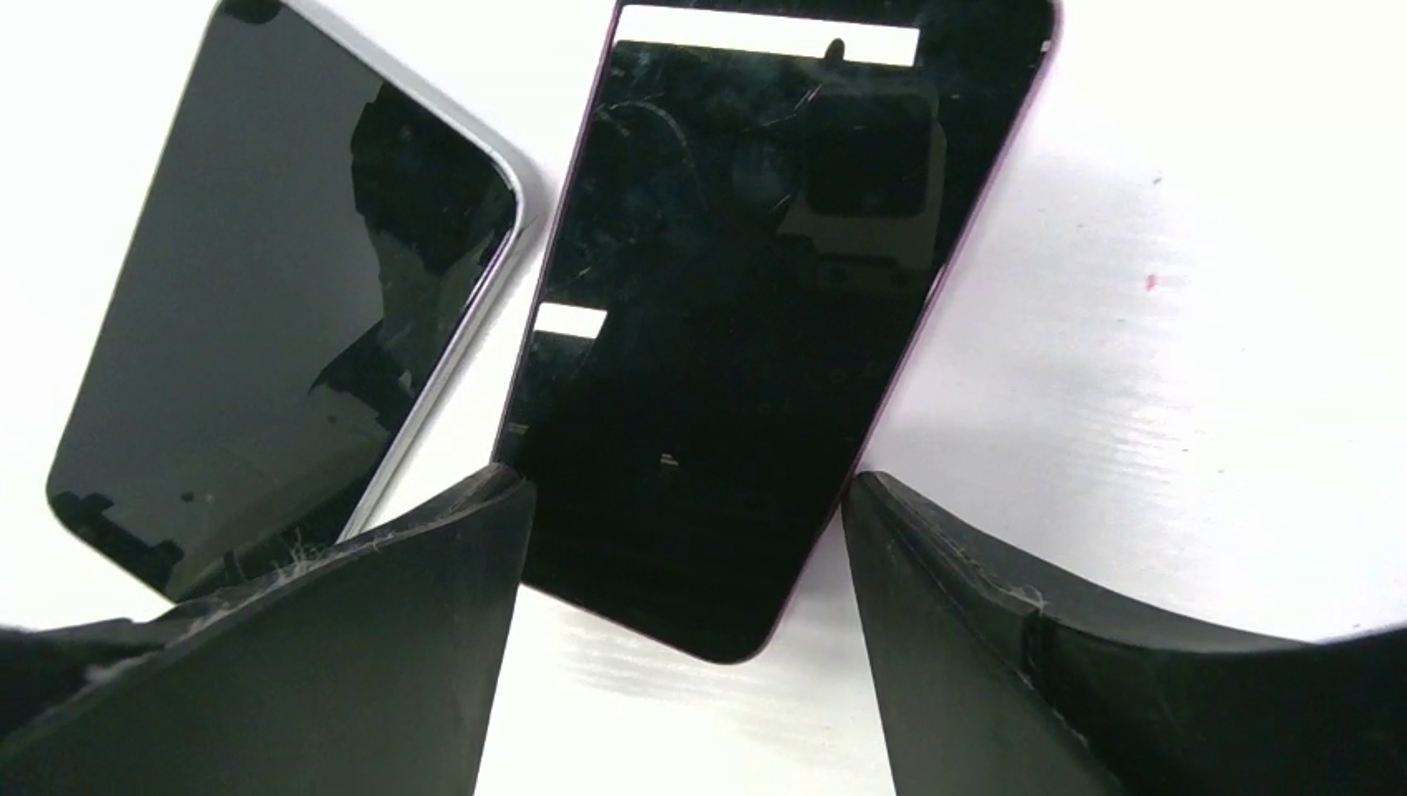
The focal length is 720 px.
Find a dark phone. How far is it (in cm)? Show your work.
Location: (778, 174)
Endpoints: (568, 195), (908, 345)
Apparent span = sqrt((908 - 568)^2 + (345 - 195)^2) = 372 px
Real span: about 6.9 cm
Depth = focal length * real span / apparent span = 720 * 6.9 / 372 = 13.4 cm
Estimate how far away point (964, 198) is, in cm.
12.4
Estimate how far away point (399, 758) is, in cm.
8.5
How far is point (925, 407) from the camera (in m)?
0.143
